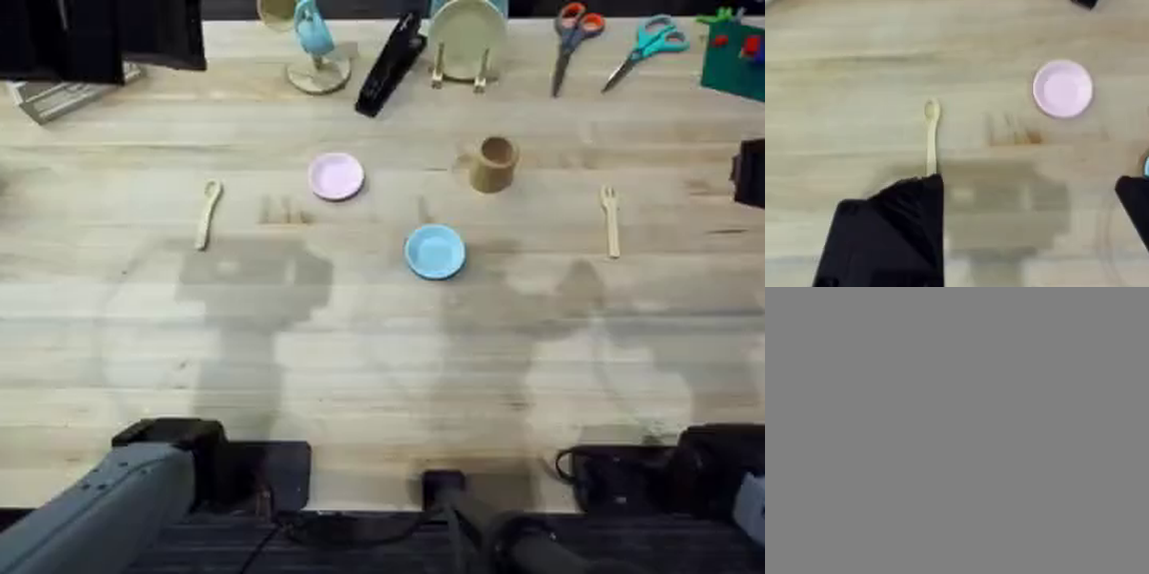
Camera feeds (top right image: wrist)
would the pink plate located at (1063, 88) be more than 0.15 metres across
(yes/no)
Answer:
No
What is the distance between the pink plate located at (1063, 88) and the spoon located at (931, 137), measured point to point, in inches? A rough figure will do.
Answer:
I'd say 8 inches.
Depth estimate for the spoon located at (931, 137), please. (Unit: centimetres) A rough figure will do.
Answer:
The depth is 53 centimetres.
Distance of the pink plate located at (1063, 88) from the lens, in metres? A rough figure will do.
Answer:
0.52 metres.
